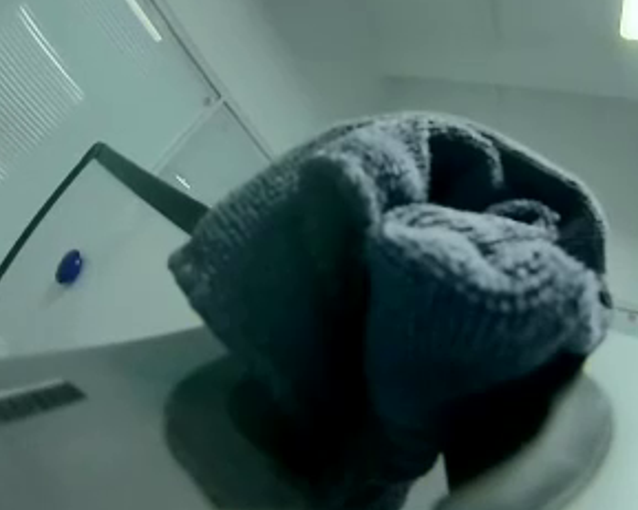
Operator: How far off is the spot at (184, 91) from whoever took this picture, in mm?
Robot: 1574
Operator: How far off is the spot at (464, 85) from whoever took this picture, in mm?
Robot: 2229
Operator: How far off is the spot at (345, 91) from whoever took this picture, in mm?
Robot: 2356
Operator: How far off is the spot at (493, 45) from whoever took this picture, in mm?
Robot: 1752
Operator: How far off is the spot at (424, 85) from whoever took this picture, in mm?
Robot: 2423
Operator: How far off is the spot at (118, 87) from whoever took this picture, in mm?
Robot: 1349
